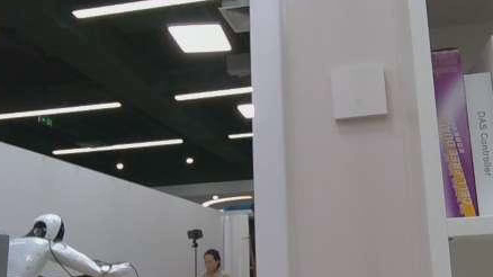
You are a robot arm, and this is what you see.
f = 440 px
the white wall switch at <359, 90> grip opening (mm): 86
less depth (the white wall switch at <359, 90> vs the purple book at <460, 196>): purple book
